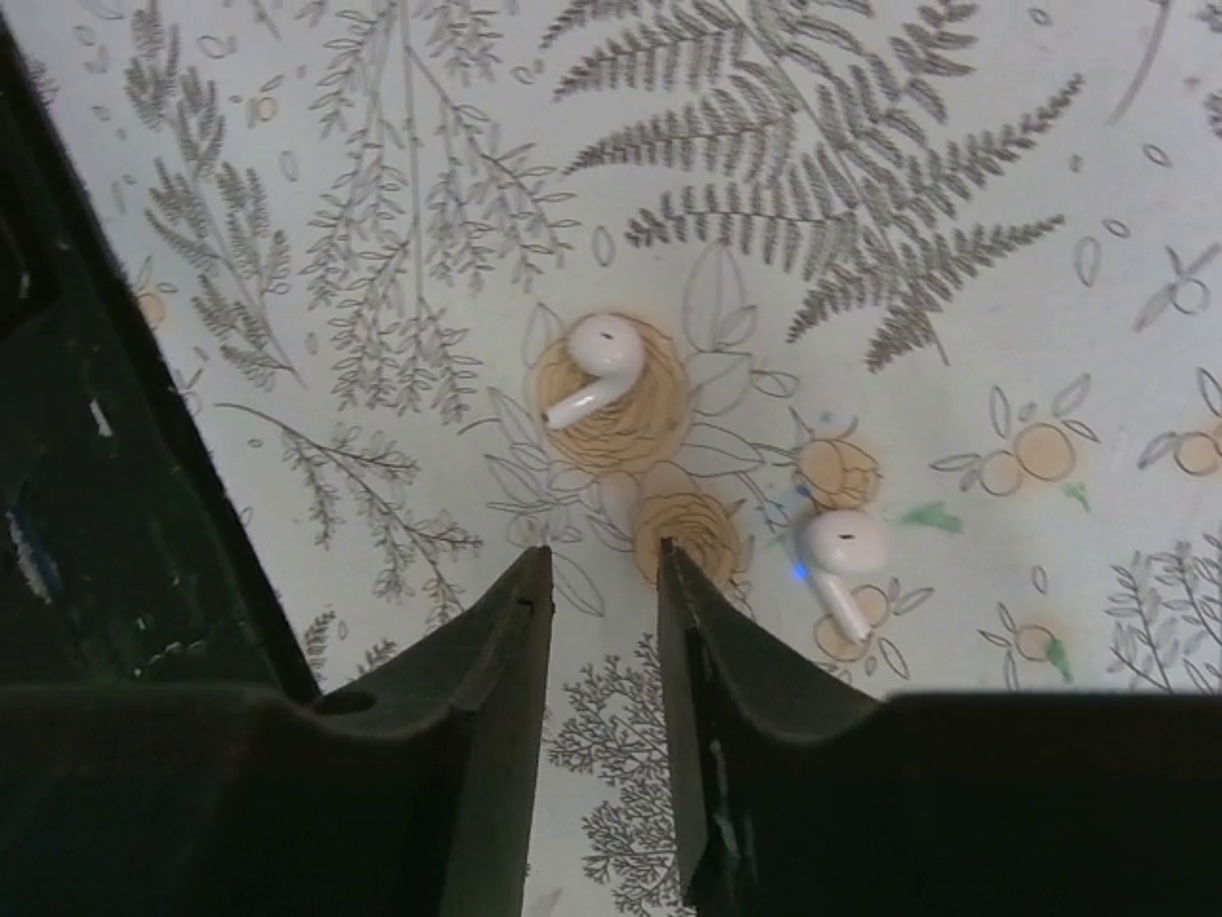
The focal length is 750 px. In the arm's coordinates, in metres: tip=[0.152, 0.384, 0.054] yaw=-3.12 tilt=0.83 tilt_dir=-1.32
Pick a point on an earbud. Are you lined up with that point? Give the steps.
Earbud: at (604, 342)
Where the gripper would land if it went straight down: (643, 533)
Gap right in the picture ~ -0.007 m
Gap up in the picture ~ 0.046 m
Picture right, in the arm's axes = (cos(yaw), sin(yaw)) = (cos(-3.12), sin(-3.12)) = (-1.000, -0.022)
Picture up, in the arm's axes = (-sin(yaw), cos(yaw)) = (0.022, -1.000)
Move = gap right * picture right + gap up * picture up = -0.007 * (-1.000, -0.022) + 0.046 * (0.022, -1.000) = (0.008, -0.046) m
New position = tip + move = (0.152, 0.384) + (0.008, -0.046) = (0.160, 0.338) m
Length of the move = sqrt(0.008**2 + (-0.046)**2) = 0.047 m
Lined up (within 0.02 m)? 0.047 >= 0.02, so no
